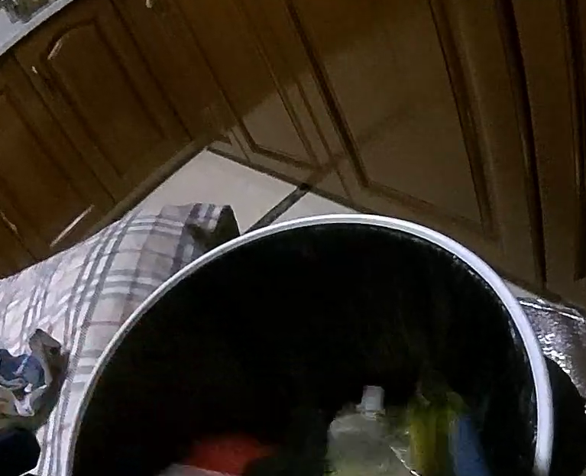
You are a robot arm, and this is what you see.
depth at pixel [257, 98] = 99.0 centimetres
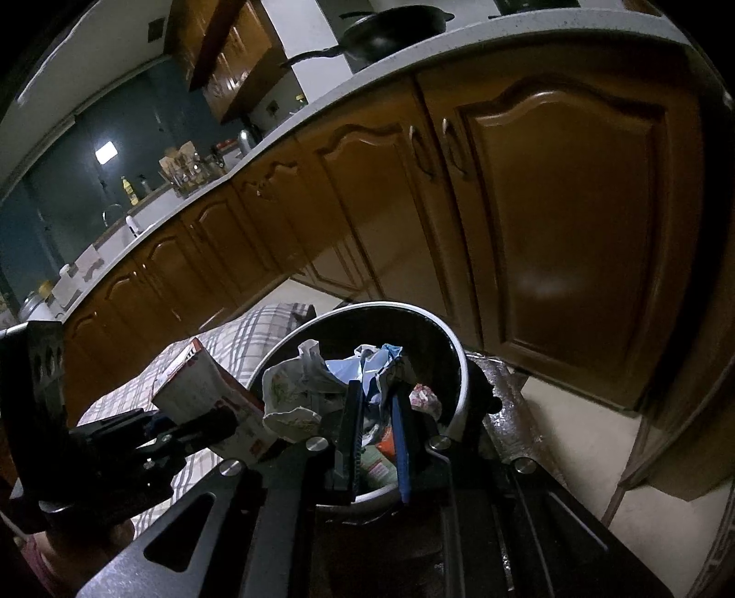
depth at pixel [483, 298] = 63.4 centimetres
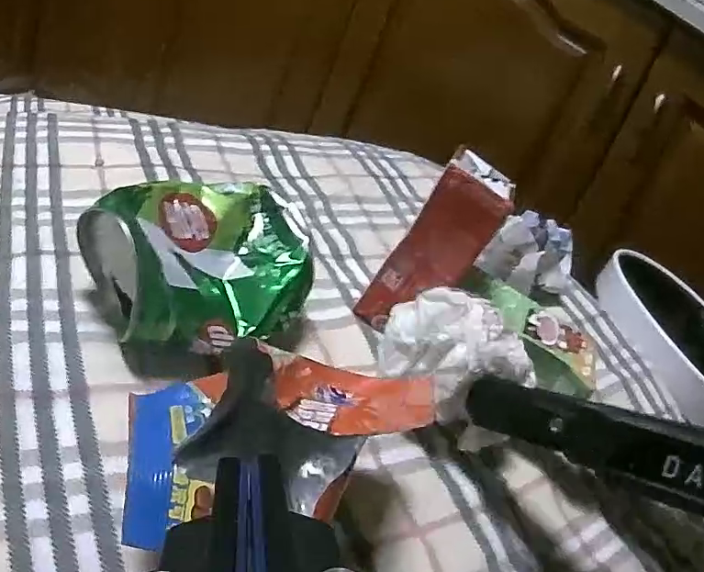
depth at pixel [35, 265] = 21.2 centimetres
